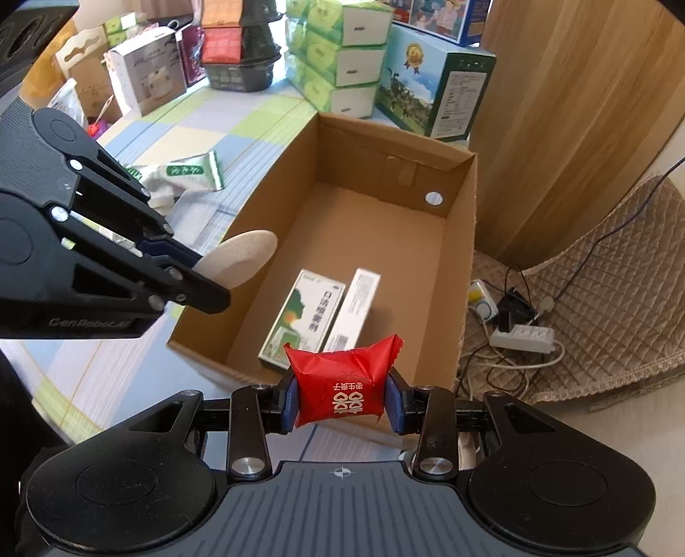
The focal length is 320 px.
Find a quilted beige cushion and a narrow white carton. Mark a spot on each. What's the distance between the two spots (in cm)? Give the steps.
Quilted beige cushion: at (608, 300), depth ≈ 49.6 cm
Narrow white carton: at (353, 309), depth ≈ 30.4 cm
Offset across the image ≈ 54.3 cm
Depth offset = 49.6 − 30.4 = 19.2 cm
Total distance = √(offset across the image² + depth offset²) = √(54.3² + 19.2²) = 57.6 cm
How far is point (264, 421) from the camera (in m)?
0.091
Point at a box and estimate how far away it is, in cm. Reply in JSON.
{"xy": [385, 240], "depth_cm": 43.2}
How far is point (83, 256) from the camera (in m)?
0.079
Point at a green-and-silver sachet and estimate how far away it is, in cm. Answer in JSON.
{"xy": [189, 174], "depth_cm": 43.3}
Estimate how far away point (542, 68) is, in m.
0.423
